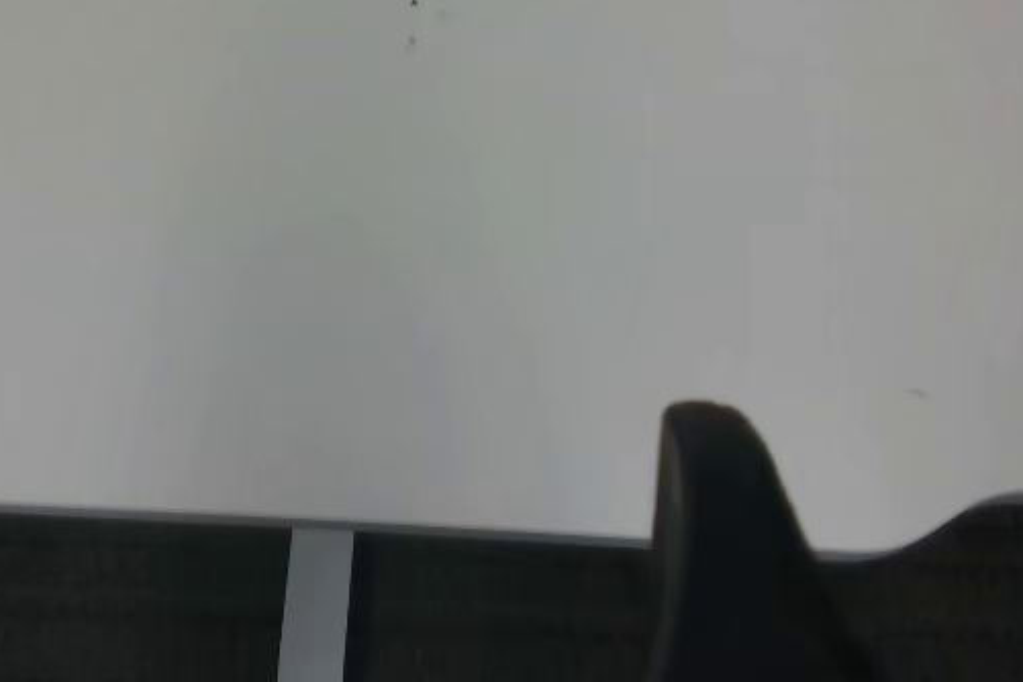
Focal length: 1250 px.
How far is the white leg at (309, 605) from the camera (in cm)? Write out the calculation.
Real size: about 5.7 cm
Endpoints: (285, 604), (346, 608)
Size in pixels = sqrt((346 - 285)^2 + (608 - 604)^2) = 61 px
Distance = focal length * real size / size in pixels = 1250 * 5.7 / 61 = 116.8 cm
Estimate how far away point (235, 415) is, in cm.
48.6
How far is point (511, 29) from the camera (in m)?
0.560
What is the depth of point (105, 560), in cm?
120.6
